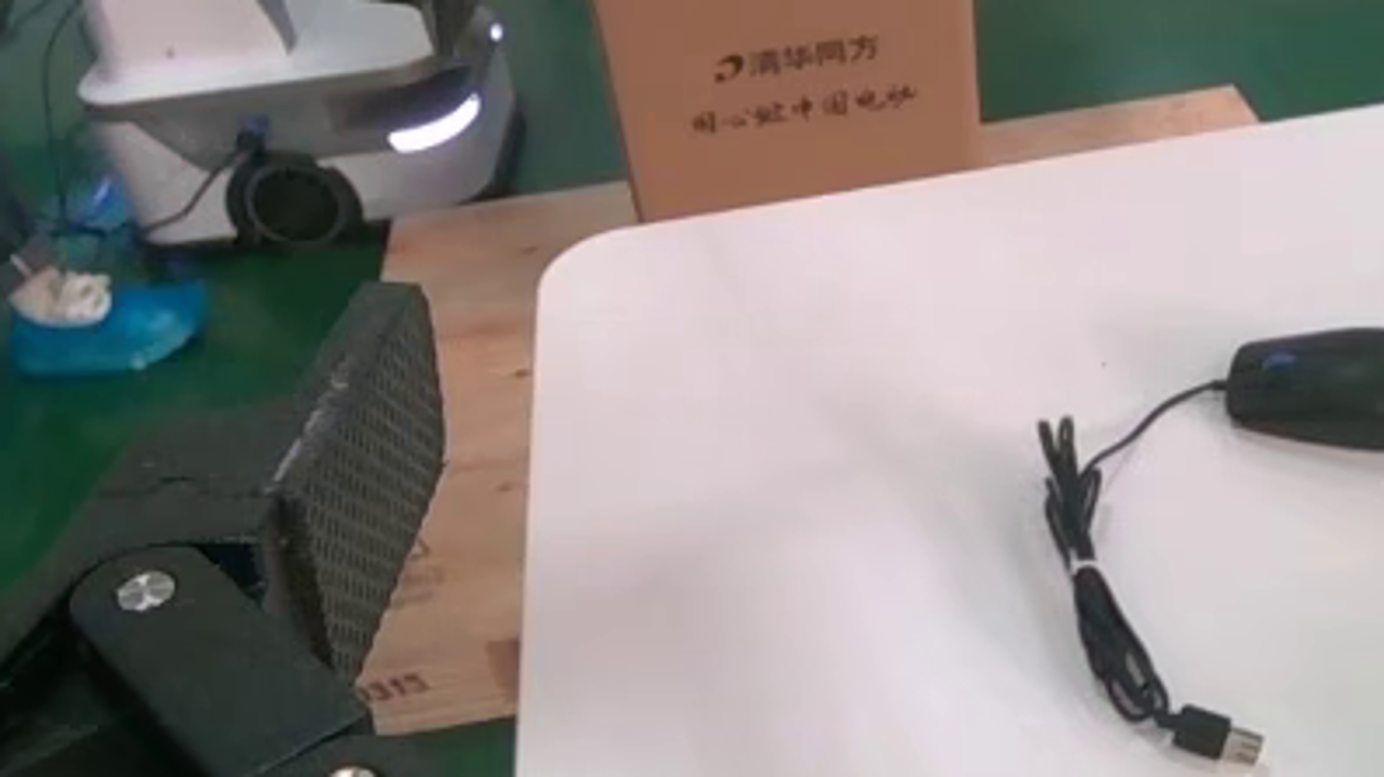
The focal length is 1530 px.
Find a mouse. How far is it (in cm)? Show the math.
Location: (1309, 381)
Endpoints: (1304, 442), (1313, 331)
Apparent size = √((1313 − 1304)² + (442 − 331)²) = 111 px
True size ≈ 5.0 cm
Distance from the camera = focal length × true size / apparent size = 1530 × 5.0 / 111 = 68.9 cm
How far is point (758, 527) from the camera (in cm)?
66.8
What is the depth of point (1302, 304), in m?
0.75
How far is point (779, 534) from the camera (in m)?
0.66
